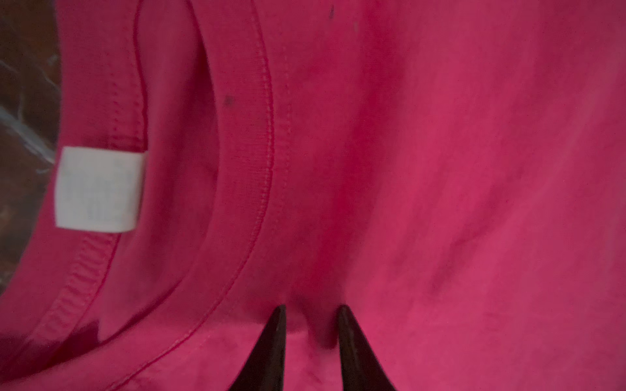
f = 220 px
### Looking at this image, if the gripper moves 0.03 metres forward, will the fingertips stop short of the small white label @ column 101, row 175?
no

### Seen from the wrist camera, is moving the small white label @ column 101, row 175 toward the bright pink t-shirt @ column 385, row 162 a move to the right or to the left?
right

### Is 0.01 metres forward too short, in the sense that the gripper's fingertips would stop short of the bright pink t-shirt @ column 385, row 162?
yes

